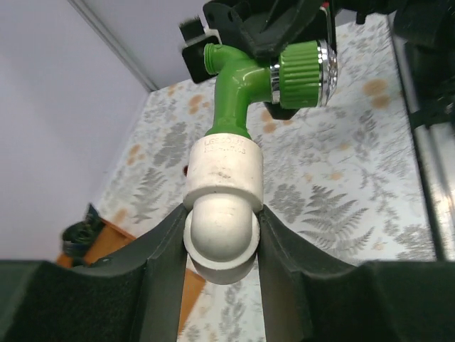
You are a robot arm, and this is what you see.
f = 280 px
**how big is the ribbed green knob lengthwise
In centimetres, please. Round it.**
3 cm

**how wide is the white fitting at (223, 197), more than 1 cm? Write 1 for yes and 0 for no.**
1

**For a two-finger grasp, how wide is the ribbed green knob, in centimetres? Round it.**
2 cm

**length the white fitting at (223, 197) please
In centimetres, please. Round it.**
7 cm

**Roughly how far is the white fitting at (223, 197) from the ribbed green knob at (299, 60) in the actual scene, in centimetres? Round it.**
9 cm

